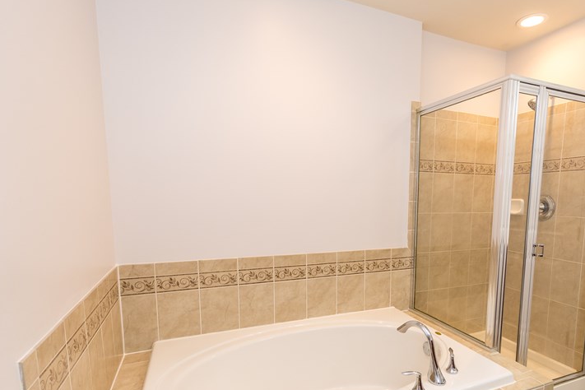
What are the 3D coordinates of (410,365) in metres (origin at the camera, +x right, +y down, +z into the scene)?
(0.62, 0.90, 1.64)

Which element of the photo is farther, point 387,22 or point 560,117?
point 387,22

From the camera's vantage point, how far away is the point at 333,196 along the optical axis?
6.79 ft

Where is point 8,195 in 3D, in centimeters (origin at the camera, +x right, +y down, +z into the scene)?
(-58, 2, 90)

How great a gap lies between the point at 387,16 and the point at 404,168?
89cm

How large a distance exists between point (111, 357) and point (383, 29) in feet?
7.26

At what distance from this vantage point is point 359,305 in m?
2.08

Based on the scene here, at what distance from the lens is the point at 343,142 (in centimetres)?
209

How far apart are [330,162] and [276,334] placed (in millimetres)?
999

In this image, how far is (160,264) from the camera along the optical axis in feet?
6.12

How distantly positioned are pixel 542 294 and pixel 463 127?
111 centimetres

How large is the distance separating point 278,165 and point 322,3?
0.91m

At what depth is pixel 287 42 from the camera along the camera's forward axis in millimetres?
2023

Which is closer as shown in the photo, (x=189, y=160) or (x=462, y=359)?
(x=462, y=359)

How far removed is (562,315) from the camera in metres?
1.82

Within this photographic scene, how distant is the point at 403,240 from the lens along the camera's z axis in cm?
219

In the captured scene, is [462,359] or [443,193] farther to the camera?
[443,193]

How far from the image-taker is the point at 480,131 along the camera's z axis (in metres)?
1.84

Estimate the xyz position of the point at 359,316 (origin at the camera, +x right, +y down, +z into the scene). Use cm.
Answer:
(43, 75, 200)

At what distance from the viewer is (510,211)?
62.3 inches

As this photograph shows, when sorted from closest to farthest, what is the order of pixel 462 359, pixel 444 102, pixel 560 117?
1. pixel 462 359
2. pixel 560 117
3. pixel 444 102

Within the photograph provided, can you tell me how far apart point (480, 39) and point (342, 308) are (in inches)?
81.4

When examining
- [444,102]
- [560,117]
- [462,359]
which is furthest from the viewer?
[444,102]
